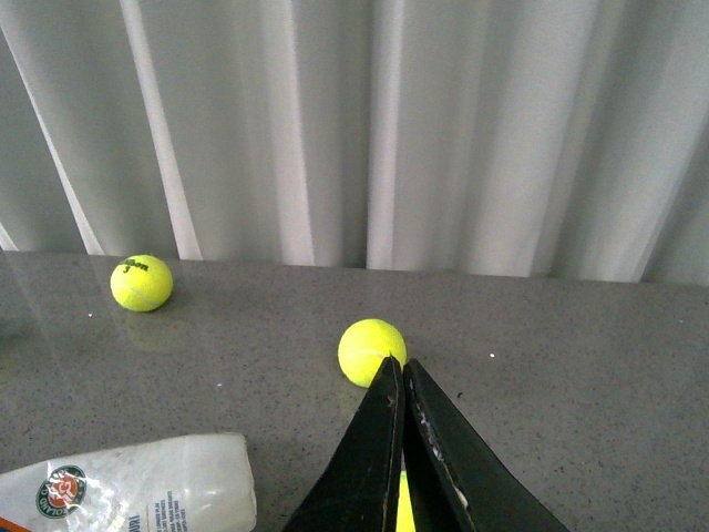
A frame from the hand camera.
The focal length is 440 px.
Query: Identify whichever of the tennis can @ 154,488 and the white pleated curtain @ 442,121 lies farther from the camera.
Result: the white pleated curtain
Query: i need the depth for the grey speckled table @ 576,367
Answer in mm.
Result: 475 mm
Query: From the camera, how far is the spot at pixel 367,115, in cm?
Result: 54.4 cm
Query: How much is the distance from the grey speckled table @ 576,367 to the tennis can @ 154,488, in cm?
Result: 41.8 cm
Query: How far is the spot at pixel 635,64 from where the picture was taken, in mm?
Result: 498 mm
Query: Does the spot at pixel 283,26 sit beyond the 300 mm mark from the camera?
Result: yes
